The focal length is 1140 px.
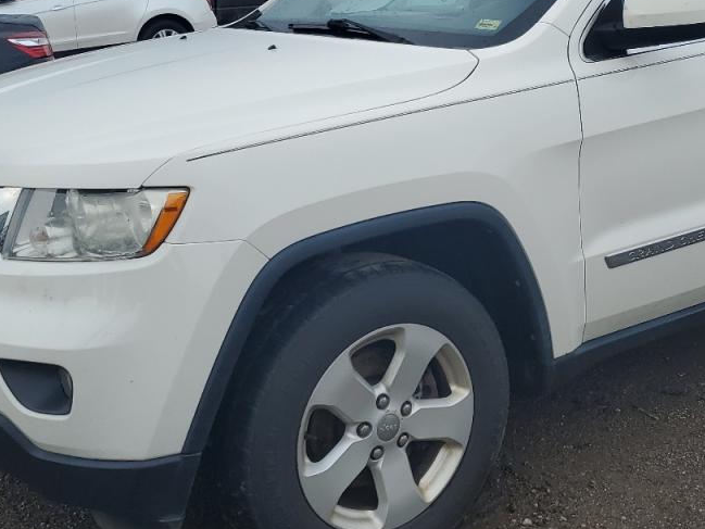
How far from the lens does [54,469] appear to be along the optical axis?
262 centimetres

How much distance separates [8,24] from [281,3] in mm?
4942

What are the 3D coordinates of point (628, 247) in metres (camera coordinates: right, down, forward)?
(0.80, -0.05, 3.27)

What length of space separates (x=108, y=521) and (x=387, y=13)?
1792mm

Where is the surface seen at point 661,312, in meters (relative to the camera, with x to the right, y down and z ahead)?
(0.96, 0.15, 3.48)

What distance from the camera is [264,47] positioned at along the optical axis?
3.47 m

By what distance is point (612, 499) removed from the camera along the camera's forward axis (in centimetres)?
339

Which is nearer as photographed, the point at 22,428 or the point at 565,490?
the point at 22,428

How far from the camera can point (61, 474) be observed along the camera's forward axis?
2.62 metres

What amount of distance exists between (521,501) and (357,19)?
160cm

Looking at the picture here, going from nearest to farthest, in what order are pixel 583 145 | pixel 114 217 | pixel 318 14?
pixel 114 217, pixel 583 145, pixel 318 14

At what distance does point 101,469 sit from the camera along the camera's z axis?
8.51 feet

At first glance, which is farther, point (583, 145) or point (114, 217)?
point (583, 145)

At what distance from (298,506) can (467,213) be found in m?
0.84

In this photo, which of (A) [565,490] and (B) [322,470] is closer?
(B) [322,470]

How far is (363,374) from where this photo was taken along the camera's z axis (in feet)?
9.63

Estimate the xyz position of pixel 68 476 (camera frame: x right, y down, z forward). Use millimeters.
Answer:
(-620, 465, 2614)

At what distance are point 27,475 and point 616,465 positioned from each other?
183 cm

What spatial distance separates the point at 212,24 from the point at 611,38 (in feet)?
33.3

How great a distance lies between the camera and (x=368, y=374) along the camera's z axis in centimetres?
294

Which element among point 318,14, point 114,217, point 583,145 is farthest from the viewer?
point 318,14

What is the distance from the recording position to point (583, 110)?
313cm

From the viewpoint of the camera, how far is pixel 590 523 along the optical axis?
326cm
